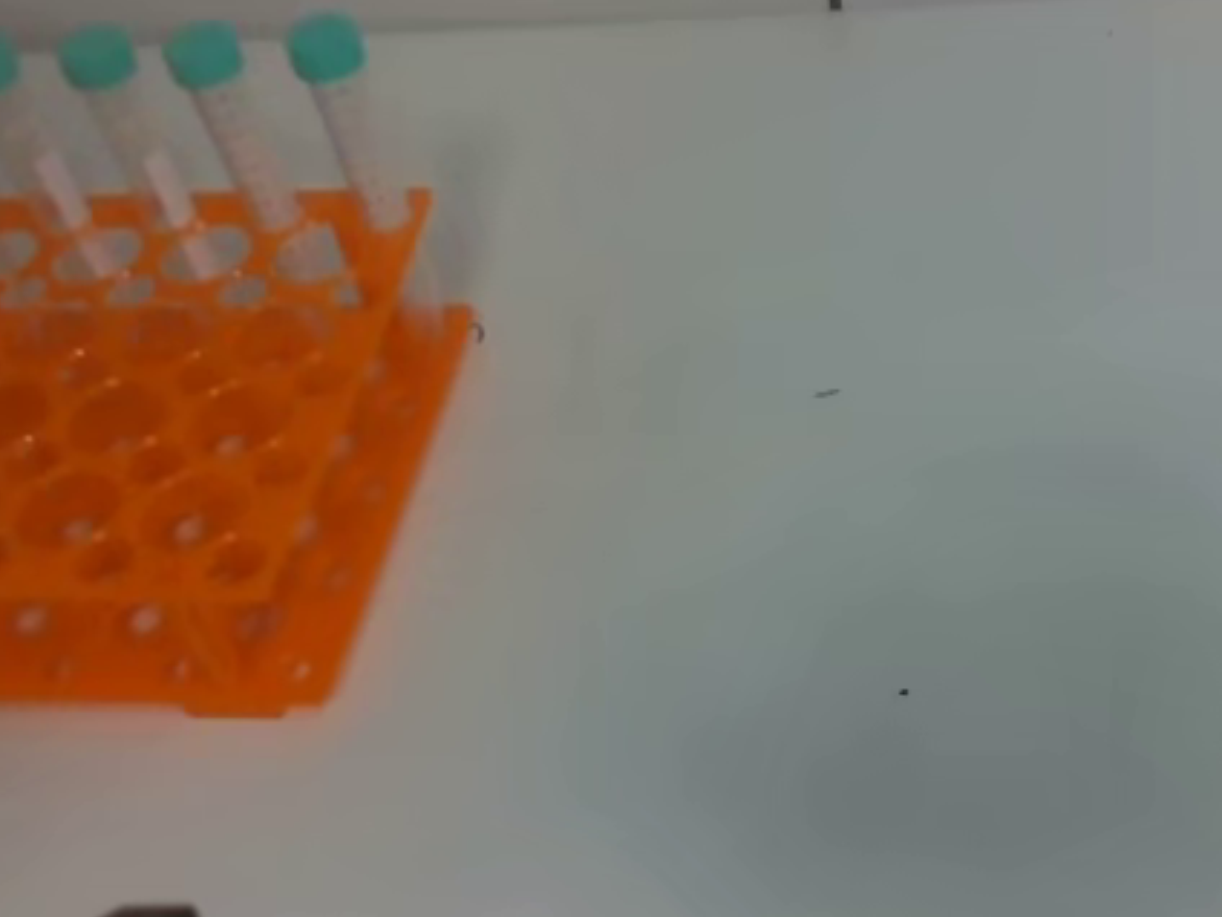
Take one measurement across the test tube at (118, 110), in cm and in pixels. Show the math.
Real size ≈ 6.5 cm
Edge pixels: (85, 27), (170, 238)
Apparent size = √((170 − 85)² + (238 − 27)²) = 227 px
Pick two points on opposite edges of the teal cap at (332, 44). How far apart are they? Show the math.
Real size ≈ 2.0 cm
Edge pixels: (293, 58), (361, 35)
Apparent size = √((361 − 293)² + (58 − 35)²) = 72 px
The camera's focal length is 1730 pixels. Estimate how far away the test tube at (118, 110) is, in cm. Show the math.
Distance from the camera = focal length × real size ÷ apparent size = 1730 × 6.5 ÷ 227 = 49.5 cm
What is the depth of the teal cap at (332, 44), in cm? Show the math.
Distance from the camera = focal length × real size ÷ apparent size = 1730 × 2.0 ÷ 72 = 48.1 cm
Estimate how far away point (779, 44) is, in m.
0.69
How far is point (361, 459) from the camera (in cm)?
51.8
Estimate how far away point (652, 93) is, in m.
0.68
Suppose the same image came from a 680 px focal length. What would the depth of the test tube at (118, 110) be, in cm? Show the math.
Distance from the camera = focal length × real size ÷ apparent size = 680 × 6.5 ÷ 227 = 19.5 cm
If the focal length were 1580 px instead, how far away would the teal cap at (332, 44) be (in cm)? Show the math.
Distance from the camera = focal length × real size ÷ apparent size = 1580 × 2.0 ÷ 72 = 43.9 cm
